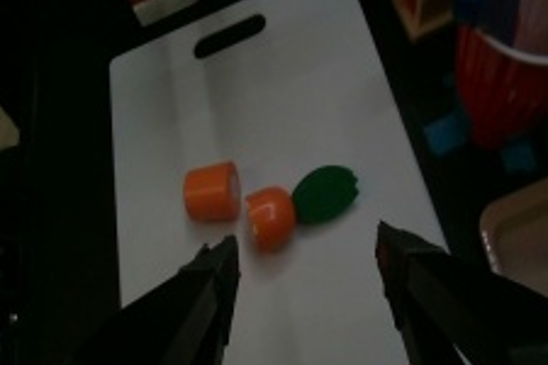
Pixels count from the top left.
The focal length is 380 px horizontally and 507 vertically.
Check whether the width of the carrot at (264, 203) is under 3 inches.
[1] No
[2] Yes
[2]
